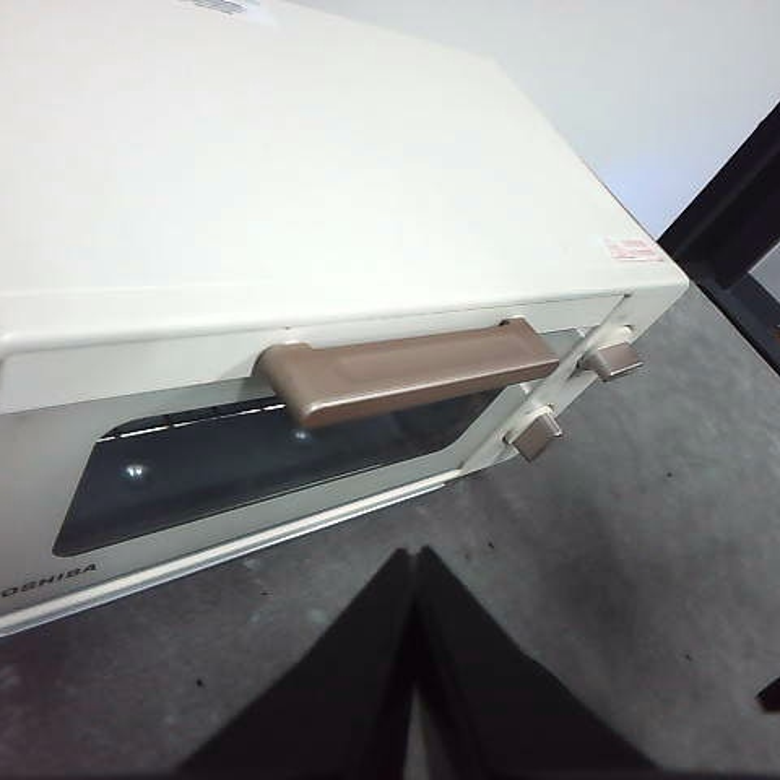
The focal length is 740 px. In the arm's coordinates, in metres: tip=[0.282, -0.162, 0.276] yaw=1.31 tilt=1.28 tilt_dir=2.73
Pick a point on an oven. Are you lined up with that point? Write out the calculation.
Oven: pixel (210, 181)
Spot straight below the gripper: (315, 703)
Error right in the picture ≈ -0.061 m
Error up in the picture ≈ 0.161 m
Picture right, in the arm's axes = (cos(yaw), sin(yaw)) = (cos(1.31), sin(1.31)) = (0.258, 0.966)
Picture up, in the arm's axes = (-sin(yaw), cos(yaw)) = (-0.966, 0.258)
Move = error right * picture right + error up * picture up = -0.061 * (0.258, 0.966) + 0.161 * (-0.966, 0.258) = (-0.171, -0.017) m
Goal = tip + move = (0.282, -0.162) + (-0.171, -0.017) = (0.111, -0.179) m
Distance to move = sqrt((-0.171)^2 + (-0.017)^2) = 0.172 m
Lined up (within 0.02 m)? 0.172 >= 0.02, so no
